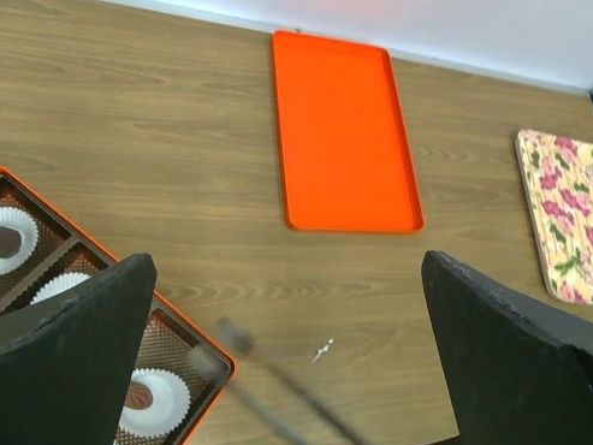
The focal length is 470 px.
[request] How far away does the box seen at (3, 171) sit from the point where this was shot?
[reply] ~45.7 cm.
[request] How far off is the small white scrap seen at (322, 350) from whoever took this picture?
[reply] ~56.1 cm.
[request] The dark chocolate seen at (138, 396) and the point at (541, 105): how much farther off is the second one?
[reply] ~41.6 cm.
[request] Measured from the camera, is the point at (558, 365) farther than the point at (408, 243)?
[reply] No.
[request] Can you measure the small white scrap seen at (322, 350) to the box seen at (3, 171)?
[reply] ~39.4 cm.
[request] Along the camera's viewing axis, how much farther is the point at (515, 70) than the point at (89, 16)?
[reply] ~25.7 cm.
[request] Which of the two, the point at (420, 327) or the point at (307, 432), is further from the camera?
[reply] The point at (420, 327).
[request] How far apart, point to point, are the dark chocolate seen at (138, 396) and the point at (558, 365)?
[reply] ~44.7 cm.
